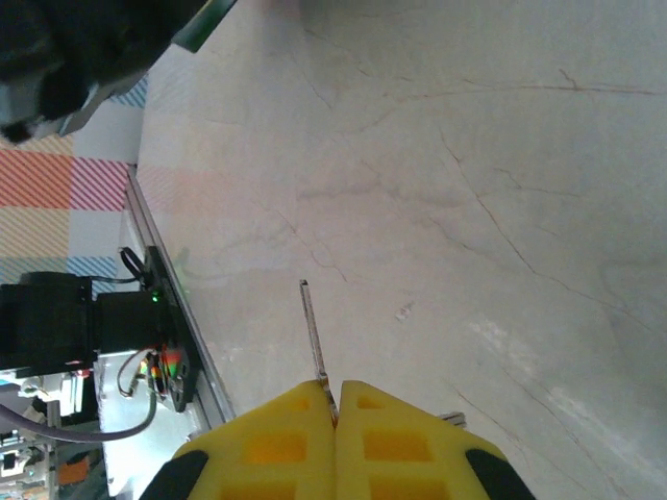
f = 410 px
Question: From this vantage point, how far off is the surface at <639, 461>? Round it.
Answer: 10cm

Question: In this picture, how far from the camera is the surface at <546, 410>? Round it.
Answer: 11cm

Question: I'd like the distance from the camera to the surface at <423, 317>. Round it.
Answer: 15cm

